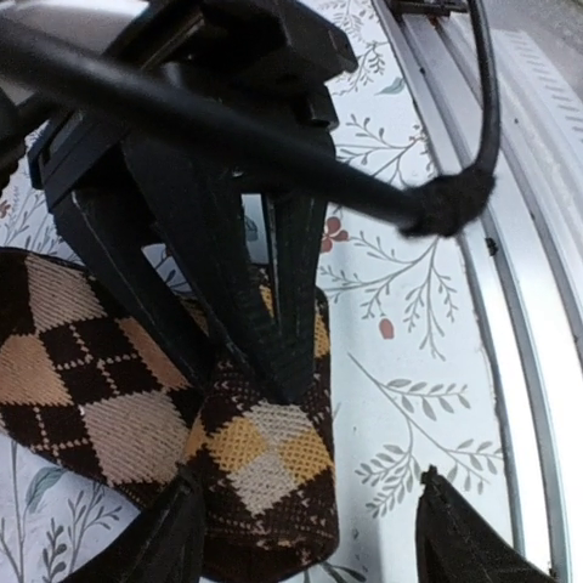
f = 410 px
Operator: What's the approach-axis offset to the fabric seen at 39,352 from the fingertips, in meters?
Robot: About 0.048 meters.
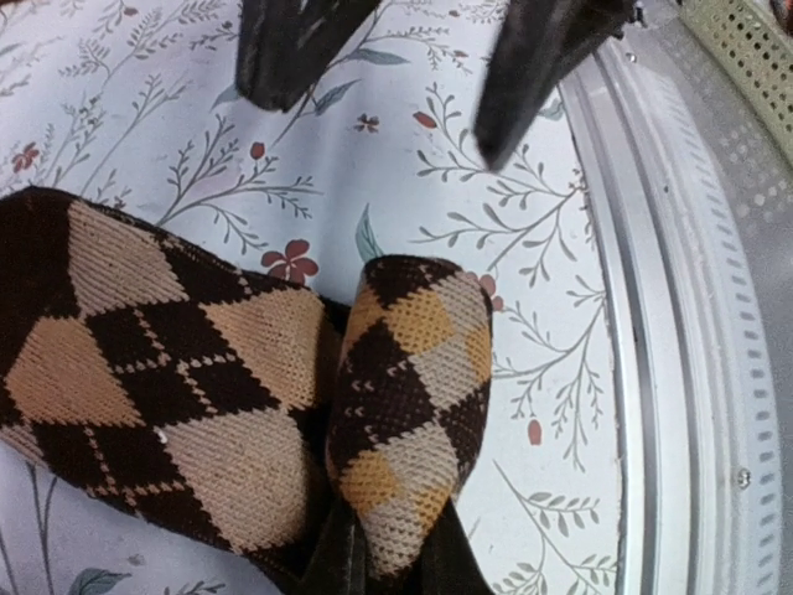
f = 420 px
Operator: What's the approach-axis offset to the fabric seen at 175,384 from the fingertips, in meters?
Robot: About 0.010 meters.
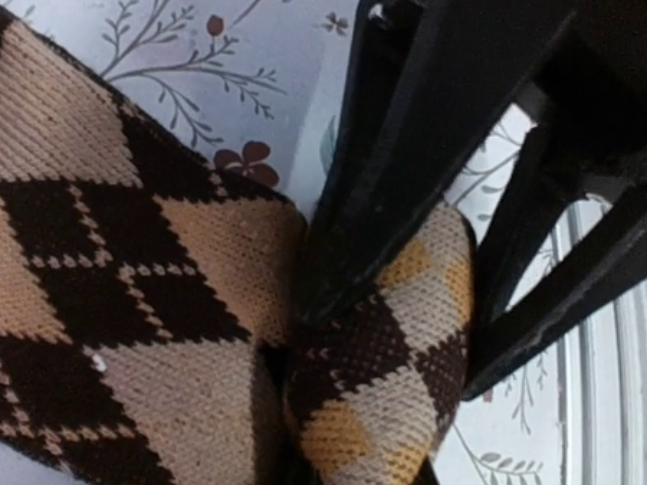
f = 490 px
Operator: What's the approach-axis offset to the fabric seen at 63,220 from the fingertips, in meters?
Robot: About 0.012 meters.
